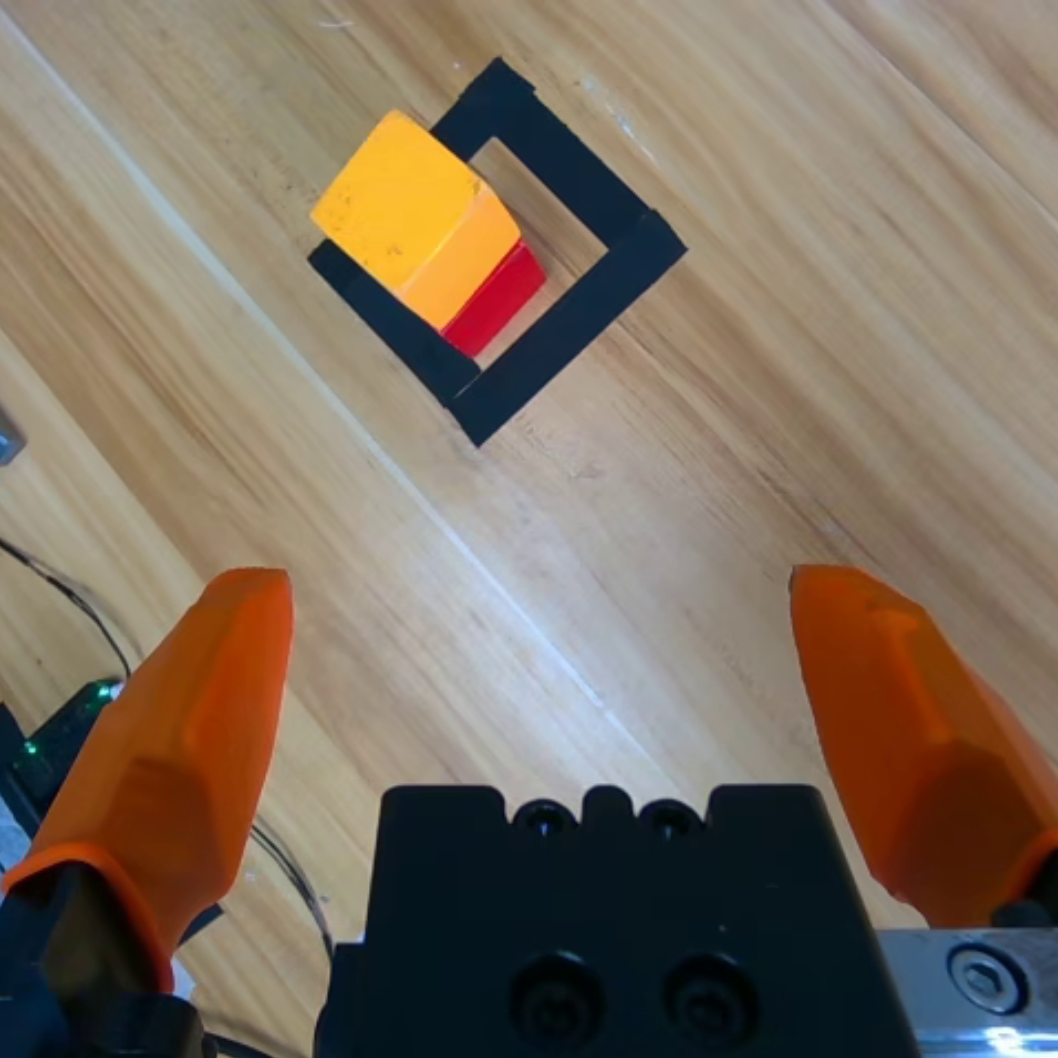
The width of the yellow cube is 0.052 meters.
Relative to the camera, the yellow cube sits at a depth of 0.242 meters.
